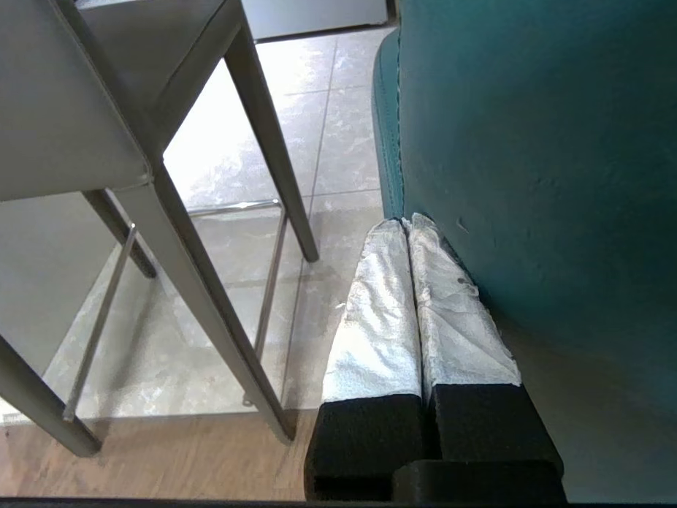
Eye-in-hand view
What is the distance between the camera and the spot at pixel (304, 197)?
(A) 65.7 cm (B) 132.1 cm
B
Depth comparison between the spot at pixel (431, 350) and the spot at pixel (68, 221): which is farther?
(A) the spot at pixel (68, 221) (B) the spot at pixel (431, 350)
A
depth from camera for the spot at pixel (354, 359)
(A) 5.4 cm (B) 8.9 cm
B
How far do you reckon the spot at pixel (98, 408) is from the spot at pixel (304, 197)?
(A) 38.0 cm (B) 129.9 cm (C) 70.2 cm
C
how far is the spot at pixel (354, 359) from the spot at pixel (412, 271) in real life
(A) 3.2 cm (B) 6.9 cm
A
Please determine how far apart the spot at pixel (68, 221) and the spot at pixel (431, 350) are.
(A) 60.2 cm (B) 122.8 cm
B
